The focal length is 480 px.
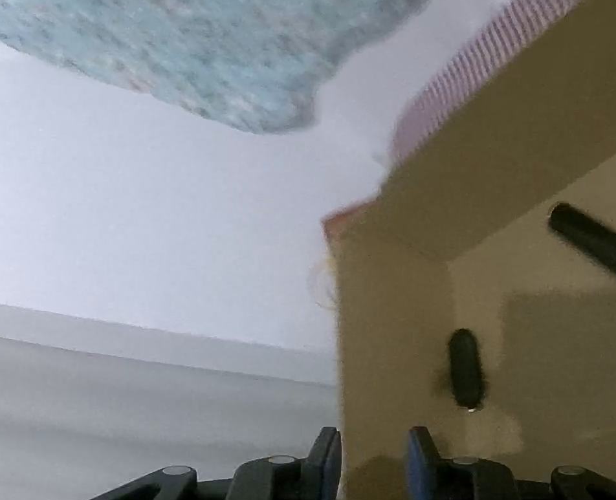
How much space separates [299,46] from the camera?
0.96m

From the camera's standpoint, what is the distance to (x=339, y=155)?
1.18 m

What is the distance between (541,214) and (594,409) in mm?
140

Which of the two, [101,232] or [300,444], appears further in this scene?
[300,444]

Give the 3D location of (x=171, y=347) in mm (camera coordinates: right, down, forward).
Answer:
(-281, 188, 944)

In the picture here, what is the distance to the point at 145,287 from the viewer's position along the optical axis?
86.4cm

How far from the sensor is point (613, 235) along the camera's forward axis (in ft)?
0.80

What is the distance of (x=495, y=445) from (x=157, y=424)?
0.95 metres

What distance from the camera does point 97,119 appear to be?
968 mm

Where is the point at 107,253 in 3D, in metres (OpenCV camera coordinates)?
(-0.379, -0.003, 0.860)

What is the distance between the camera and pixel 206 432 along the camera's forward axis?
3.630 feet

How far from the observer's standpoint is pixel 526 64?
20.8 cm

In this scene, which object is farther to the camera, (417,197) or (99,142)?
(99,142)

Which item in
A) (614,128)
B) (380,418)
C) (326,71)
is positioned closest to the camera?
(614,128)

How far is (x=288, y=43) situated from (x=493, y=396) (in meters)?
0.85

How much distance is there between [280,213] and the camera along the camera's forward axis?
1.04 m

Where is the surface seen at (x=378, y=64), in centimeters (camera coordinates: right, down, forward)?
(14.1, -41.1, 100.3)

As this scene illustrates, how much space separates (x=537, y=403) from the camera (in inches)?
10.91

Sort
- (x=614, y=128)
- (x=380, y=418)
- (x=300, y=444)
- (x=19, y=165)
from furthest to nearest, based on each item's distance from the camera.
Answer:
1. (x=300, y=444)
2. (x=19, y=165)
3. (x=380, y=418)
4. (x=614, y=128)

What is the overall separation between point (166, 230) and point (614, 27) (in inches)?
33.84

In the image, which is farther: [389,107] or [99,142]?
[389,107]

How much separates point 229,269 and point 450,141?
0.72m

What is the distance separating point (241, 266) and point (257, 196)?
171mm
